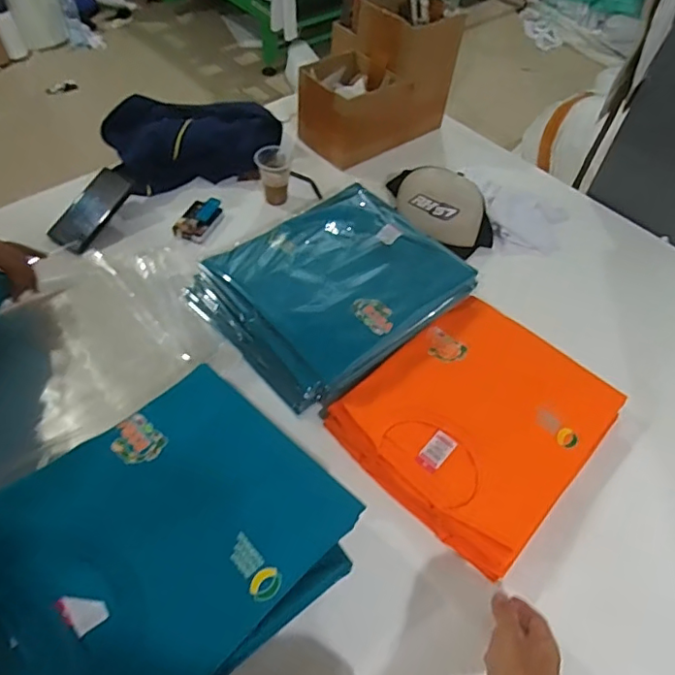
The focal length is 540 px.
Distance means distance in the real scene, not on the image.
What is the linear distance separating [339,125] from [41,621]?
0.878 meters

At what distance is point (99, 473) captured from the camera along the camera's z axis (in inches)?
23.18

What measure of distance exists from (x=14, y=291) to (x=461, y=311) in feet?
2.186

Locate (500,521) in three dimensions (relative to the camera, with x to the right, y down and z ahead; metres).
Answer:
(0.191, 0.215, 0.635)

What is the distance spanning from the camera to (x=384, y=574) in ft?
2.081

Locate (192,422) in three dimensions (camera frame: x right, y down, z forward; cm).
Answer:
(-16.9, 9.9, 63.3)

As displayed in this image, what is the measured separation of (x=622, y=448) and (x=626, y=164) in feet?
1.876

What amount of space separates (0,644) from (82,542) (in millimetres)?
110

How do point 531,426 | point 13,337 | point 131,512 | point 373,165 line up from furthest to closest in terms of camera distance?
point 373,165 → point 13,337 → point 531,426 → point 131,512

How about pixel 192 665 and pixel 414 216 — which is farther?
pixel 414 216

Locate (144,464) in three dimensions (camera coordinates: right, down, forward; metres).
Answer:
(-0.215, 0.141, 0.603)

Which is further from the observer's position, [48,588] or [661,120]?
[661,120]

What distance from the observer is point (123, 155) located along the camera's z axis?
1000 millimetres

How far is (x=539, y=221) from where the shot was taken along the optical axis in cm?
103.4

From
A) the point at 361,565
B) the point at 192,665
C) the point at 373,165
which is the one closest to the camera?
the point at 192,665

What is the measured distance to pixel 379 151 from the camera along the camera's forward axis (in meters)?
1.132

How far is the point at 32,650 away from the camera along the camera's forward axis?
50.8cm

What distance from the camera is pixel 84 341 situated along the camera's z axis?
809mm

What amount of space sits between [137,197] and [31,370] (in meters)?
0.362

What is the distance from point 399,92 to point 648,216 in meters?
0.538

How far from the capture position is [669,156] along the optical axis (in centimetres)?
97.0

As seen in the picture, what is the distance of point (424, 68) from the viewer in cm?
106.5

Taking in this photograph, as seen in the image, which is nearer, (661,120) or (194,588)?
(194,588)
